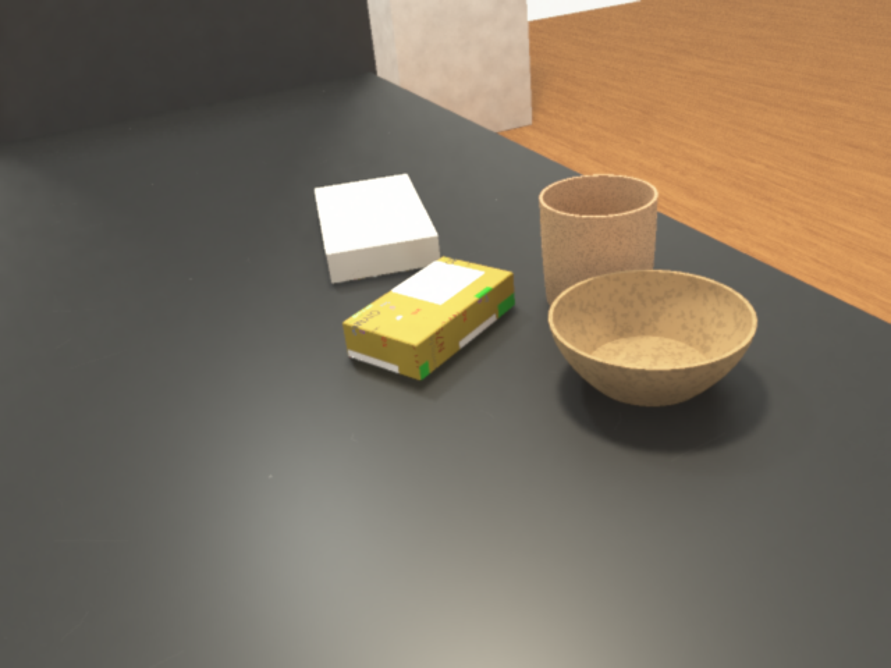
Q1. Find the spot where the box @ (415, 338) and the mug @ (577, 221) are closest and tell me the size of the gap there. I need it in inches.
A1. around 0.9 inches

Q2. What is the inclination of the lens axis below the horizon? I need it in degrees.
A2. around 30°

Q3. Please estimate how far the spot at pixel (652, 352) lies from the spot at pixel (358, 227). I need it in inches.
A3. around 11.1 inches

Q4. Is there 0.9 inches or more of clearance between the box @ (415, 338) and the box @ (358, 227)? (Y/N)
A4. Y

